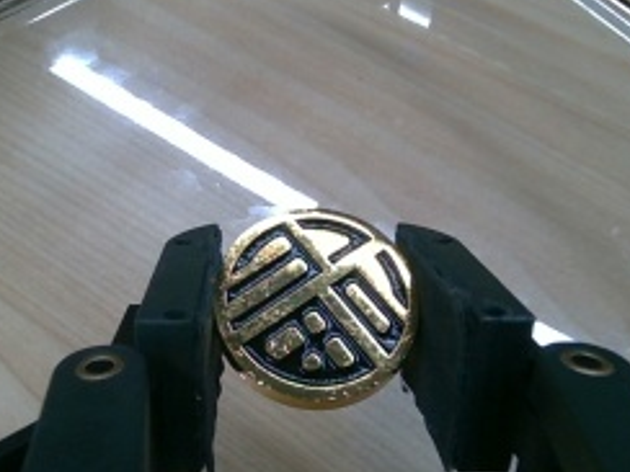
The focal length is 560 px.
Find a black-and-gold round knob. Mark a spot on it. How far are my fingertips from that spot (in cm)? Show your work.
Where the fingertips would meet: at (304, 262), depth ≈ 11.2 cm
Black-and-gold round knob: at (316, 308), depth ≈ 8.1 cm
Ahead = object depth − fingertip depth = 8.1 − 11.2 = -3.1 cm
Right of the fingertips ≈ -0.1 cm
Down from the fingertips ≈ 0.5 cm
Total distance = √(ahead² + right² + down²) = √((-3.1)² + (-0.1)² + 0.5²) = 3.1 cm
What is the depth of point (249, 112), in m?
0.19
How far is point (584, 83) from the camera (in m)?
0.20
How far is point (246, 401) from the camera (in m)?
0.15
